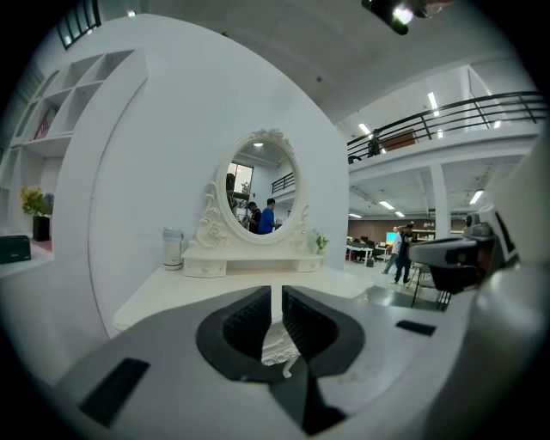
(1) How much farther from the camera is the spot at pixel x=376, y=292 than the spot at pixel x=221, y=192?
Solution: 133cm
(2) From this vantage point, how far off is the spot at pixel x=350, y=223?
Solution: 540cm
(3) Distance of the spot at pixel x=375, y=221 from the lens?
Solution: 512cm
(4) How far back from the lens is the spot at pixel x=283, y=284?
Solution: 53cm
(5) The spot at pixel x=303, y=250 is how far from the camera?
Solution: 83cm
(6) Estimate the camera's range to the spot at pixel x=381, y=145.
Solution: 245cm
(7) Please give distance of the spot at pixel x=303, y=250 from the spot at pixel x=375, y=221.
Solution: 610cm
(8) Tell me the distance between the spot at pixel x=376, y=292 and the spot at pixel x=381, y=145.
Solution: 340cm
